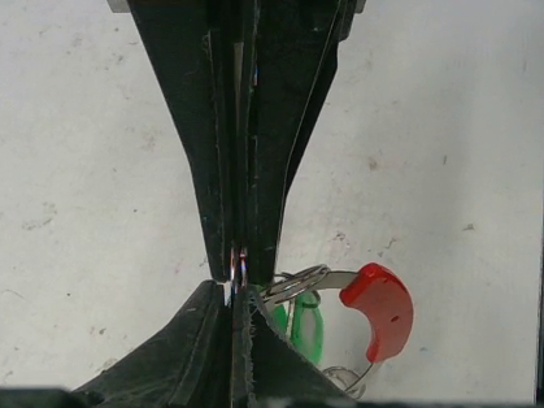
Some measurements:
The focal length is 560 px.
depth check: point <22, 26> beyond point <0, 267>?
Yes.
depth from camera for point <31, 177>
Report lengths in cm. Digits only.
39.1
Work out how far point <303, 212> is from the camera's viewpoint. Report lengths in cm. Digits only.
34.0
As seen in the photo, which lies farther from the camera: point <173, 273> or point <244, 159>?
point <173, 273>
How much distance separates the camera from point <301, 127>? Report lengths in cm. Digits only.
14.0
